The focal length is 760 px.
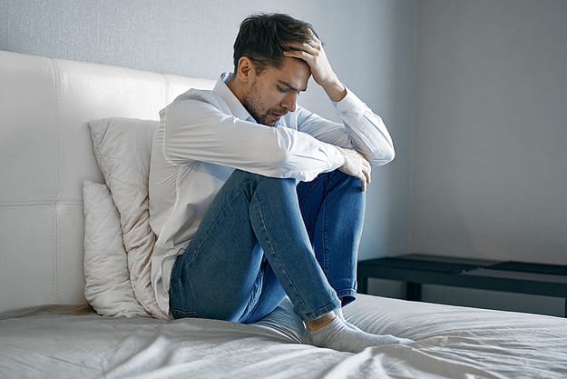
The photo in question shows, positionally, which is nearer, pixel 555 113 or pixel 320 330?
pixel 320 330

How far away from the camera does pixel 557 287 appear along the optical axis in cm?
276

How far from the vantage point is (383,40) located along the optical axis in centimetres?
352

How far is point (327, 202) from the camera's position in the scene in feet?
5.98

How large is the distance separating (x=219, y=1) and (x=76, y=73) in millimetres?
862

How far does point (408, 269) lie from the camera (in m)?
3.11

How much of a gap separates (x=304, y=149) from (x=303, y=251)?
25 centimetres

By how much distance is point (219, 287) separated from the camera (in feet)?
5.47

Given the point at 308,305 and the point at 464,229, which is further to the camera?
the point at 464,229

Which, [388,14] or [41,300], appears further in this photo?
[388,14]

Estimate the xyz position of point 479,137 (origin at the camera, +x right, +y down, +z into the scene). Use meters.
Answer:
(0.93, -0.24, 3.57)

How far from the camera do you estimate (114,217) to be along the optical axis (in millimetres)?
1899

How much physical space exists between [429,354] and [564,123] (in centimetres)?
220

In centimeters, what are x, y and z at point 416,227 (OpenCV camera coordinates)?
(67, 19, 379)

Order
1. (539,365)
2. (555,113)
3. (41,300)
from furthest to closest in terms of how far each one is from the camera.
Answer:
(555,113), (41,300), (539,365)

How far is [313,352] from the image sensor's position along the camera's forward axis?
4.85ft

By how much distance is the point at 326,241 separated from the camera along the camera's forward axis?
181cm

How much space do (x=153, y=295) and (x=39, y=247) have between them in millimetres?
294

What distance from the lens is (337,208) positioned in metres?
1.81

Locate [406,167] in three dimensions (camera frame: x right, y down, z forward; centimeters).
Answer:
(61, -11, 373)

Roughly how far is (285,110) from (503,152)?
189 cm

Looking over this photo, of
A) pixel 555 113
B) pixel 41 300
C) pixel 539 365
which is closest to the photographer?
pixel 539 365

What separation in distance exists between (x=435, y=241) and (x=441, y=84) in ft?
2.51
